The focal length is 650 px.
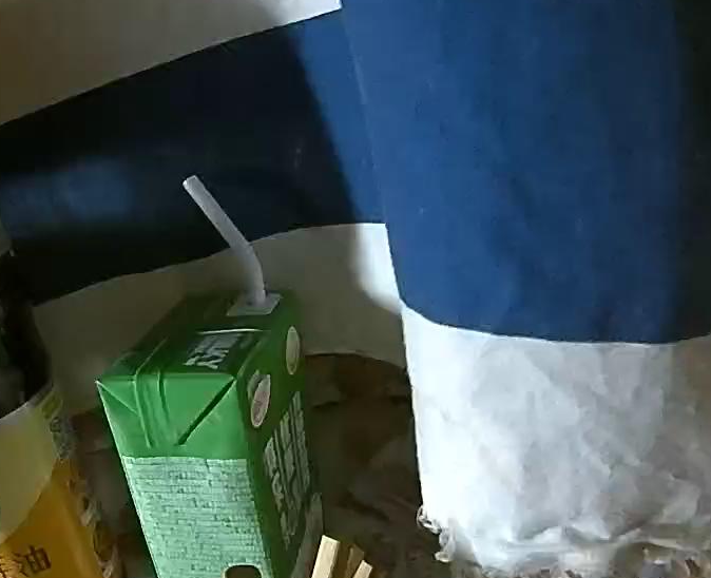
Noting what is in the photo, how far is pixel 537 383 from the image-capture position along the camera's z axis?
10.3 centimetres

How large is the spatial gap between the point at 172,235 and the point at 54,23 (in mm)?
79

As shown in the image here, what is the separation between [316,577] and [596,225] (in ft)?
0.388

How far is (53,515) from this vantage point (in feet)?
0.572

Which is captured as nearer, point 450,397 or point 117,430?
point 450,397

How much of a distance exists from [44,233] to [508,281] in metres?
0.160

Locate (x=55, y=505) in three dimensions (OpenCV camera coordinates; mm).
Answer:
(-92, 64, 175)

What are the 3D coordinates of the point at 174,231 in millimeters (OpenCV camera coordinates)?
(-57, -20, 202)

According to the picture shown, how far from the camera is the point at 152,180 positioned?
0.639ft

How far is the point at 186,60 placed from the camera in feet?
0.600

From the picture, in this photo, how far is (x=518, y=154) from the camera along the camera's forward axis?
9.3 centimetres

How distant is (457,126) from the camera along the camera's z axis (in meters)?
0.097

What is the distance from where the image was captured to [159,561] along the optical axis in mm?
177

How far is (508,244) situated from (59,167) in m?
0.151

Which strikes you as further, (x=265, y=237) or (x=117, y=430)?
(x=265, y=237)

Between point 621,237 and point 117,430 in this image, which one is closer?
point 621,237

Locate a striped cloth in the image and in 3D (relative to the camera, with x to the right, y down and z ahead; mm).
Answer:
(608, 120), at (37, -26, 87)

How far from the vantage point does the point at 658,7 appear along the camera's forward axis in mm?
81
